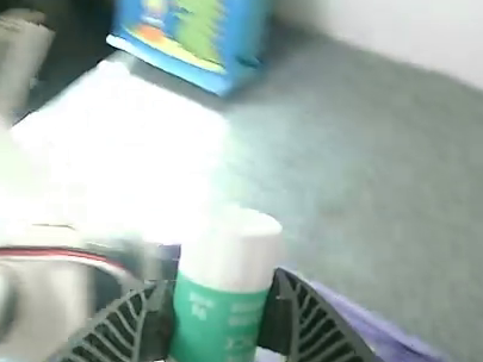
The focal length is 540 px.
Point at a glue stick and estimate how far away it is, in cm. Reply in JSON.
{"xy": [228, 263], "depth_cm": 11.7}
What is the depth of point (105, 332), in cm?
10.6
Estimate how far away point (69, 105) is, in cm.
72.1
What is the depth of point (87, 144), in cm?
65.6
